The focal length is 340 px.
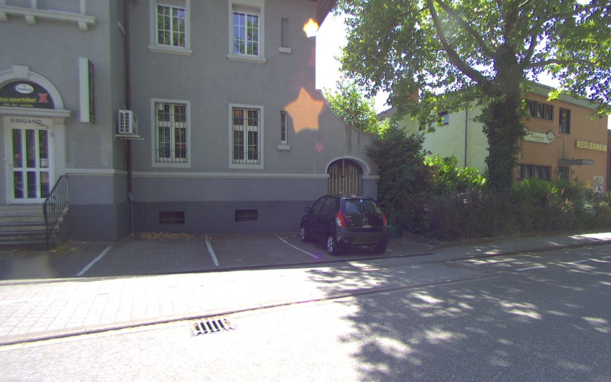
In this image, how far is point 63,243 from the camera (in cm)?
913

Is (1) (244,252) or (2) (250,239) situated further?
(2) (250,239)

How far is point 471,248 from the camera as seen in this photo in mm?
9368

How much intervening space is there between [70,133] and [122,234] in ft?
10.3

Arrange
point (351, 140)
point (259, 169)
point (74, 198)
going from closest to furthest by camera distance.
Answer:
point (74, 198)
point (259, 169)
point (351, 140)

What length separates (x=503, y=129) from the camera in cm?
1226

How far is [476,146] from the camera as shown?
19.1 metres

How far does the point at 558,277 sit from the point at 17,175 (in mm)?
13315

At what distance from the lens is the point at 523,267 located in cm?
709

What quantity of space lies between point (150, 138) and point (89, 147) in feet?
6.78

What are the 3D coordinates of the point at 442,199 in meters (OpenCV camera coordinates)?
(4.25, 0.26, 10.39)

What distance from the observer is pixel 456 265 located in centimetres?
732

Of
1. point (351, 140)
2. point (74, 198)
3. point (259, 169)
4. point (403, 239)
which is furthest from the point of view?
point (351, 140)

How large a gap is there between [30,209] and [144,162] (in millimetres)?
3264

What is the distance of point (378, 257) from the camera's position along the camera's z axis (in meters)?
8.21

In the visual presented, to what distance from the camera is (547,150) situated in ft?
64.9

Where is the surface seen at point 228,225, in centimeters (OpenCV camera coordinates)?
(-272, 120, 1215)

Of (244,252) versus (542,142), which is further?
(542,142)

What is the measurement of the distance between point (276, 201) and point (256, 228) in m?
1.20

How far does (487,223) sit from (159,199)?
11125 millimetres

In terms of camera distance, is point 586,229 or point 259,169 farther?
point 586,229

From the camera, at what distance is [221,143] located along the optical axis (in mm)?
12081

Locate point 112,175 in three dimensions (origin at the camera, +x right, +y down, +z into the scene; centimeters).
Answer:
(-557, -43, 1003)
